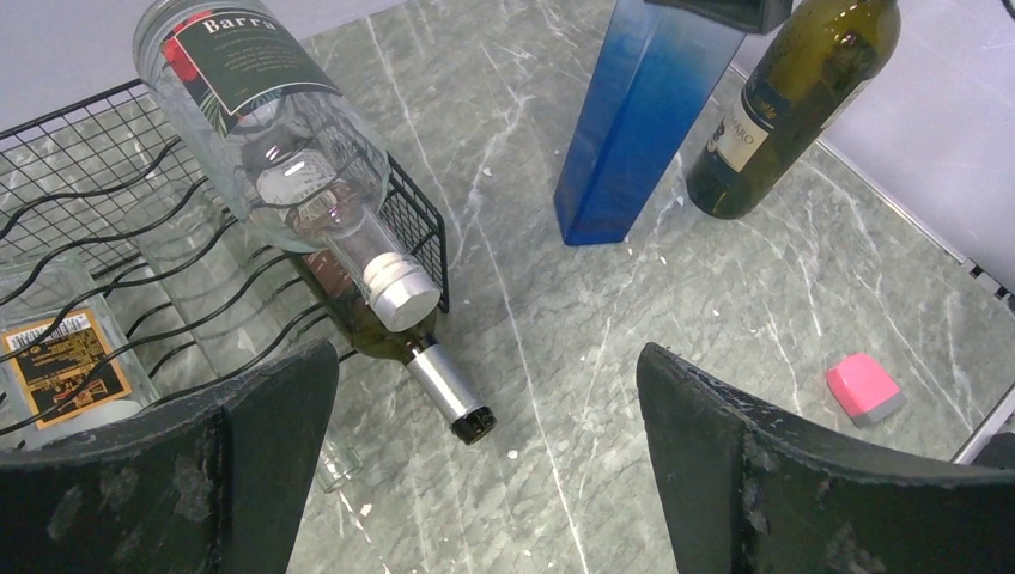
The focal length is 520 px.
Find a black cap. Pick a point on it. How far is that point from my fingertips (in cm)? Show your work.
Where the fingertips would meet: at (484, 351), depth: about 14.9 cm
Black cap: at (476, 423), depth: about 34.4 cm
Ahead = object depth - fingertip depth = 34.4 - 14.9 = 19.5 cm
Right of the fingertips: about -1.3 cm
Down from the fingertips: about 7.1 cm
Distance = sqrt(ahead^2 + right^2 + down^2) = sqrt(19.5^2 + (-1.3)^2 + 7.1^2) = 20.8 cm
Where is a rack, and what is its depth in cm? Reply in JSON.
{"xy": [99, 152], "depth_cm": 46.3}
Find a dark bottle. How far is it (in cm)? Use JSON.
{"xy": [411, 347], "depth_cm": 36.0}
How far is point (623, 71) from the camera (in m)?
0.315
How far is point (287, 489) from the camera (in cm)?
11.5
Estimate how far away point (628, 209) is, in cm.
42.5
